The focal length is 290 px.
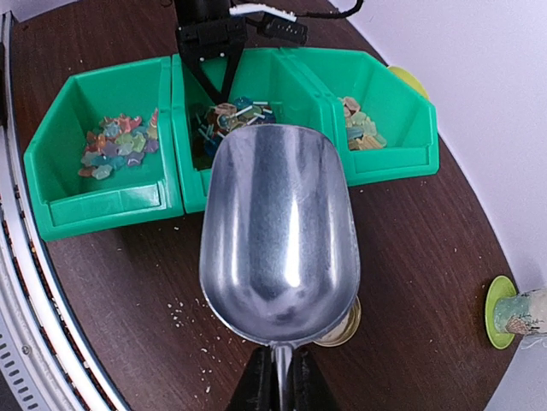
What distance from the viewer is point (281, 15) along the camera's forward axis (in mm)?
263

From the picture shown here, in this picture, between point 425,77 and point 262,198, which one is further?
point 425,77

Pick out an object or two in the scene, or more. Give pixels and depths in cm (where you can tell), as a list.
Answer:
- empty metal scoop (280, 230): 12.3 cm
- clear jar (344, 323)
- mug (523, 309)

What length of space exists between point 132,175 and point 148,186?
3.77 inches

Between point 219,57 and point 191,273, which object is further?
point 191,273

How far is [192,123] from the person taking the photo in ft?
0.95

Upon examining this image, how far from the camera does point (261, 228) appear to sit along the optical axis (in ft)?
0.40

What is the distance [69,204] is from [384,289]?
388 millimetres

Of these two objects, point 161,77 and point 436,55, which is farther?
point 436,55

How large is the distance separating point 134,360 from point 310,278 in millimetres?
263

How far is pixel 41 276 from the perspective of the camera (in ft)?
0.82

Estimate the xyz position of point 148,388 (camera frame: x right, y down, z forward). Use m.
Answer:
(-0.141, 0.201, 0.250)

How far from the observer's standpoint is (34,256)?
0.25 meters

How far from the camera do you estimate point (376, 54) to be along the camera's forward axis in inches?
22.76

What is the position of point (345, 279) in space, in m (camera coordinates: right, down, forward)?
(0.025, 0.028, 0.104)

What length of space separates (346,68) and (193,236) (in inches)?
10.97

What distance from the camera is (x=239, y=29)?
24.0 cm

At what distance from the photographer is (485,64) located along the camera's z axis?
1.351 ft
